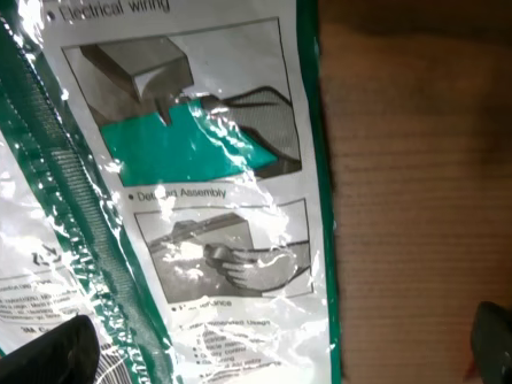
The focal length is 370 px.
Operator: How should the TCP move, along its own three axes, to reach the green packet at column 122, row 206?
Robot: left: 4.4 cm, up: 2.7 cm and forward: 2.5 cm
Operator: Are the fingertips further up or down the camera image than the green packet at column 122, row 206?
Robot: down
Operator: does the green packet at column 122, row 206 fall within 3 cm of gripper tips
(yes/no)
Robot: no
